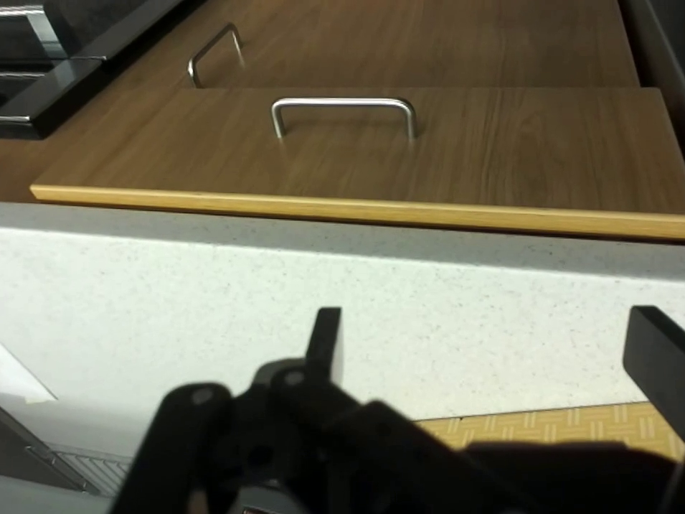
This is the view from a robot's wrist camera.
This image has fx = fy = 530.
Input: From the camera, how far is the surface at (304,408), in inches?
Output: 4.2 in
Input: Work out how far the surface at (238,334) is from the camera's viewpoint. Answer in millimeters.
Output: 405 mm
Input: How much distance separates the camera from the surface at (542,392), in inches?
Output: 14.2 in
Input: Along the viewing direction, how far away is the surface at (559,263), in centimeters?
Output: 28.3 cm
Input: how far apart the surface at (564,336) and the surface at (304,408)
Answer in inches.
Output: 9.9 in
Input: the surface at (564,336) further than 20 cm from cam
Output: Yes
